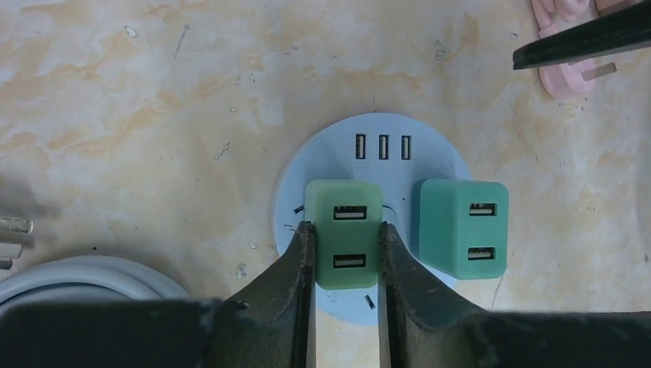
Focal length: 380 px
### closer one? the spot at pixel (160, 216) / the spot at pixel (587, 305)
The spot at pixel (160, 216).

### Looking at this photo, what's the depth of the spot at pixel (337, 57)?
Around 21.2 cm.

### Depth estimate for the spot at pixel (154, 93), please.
Around 19.0 cm.

